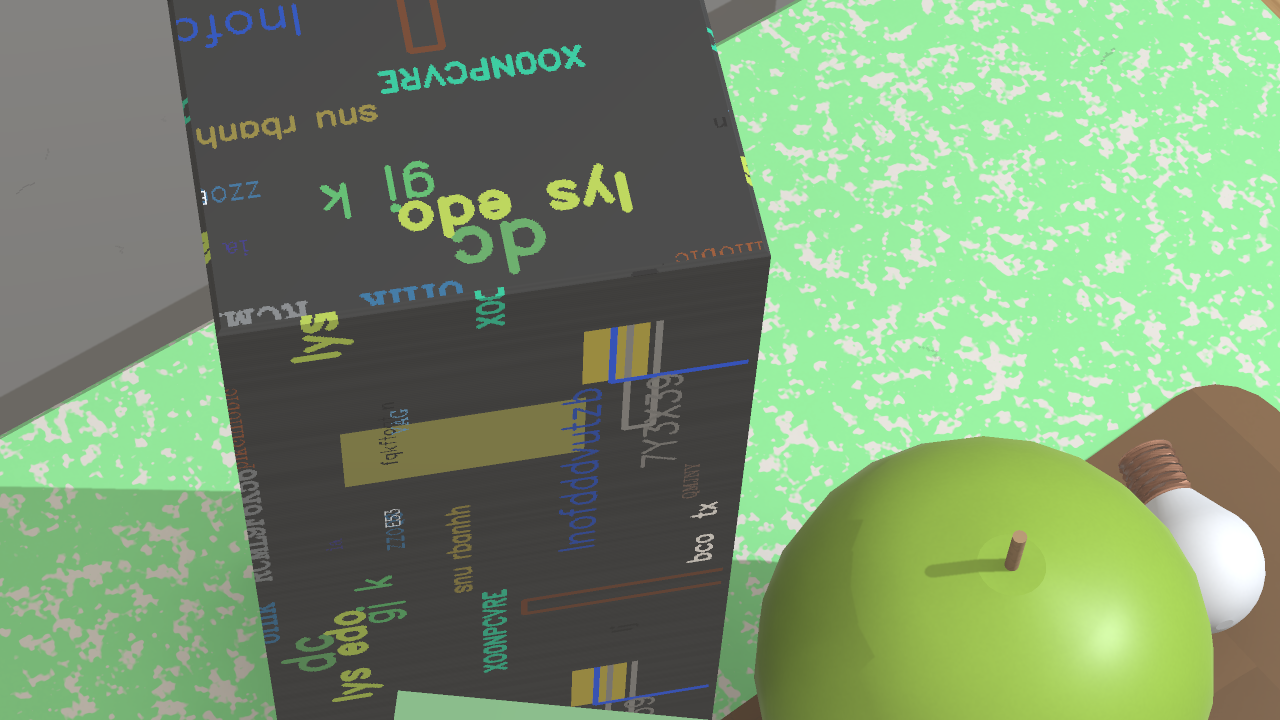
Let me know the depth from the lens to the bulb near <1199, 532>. 58.7 centimetres or so.
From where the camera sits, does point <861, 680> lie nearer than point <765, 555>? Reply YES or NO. YES
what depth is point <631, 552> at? That's 47.2 centimetres.
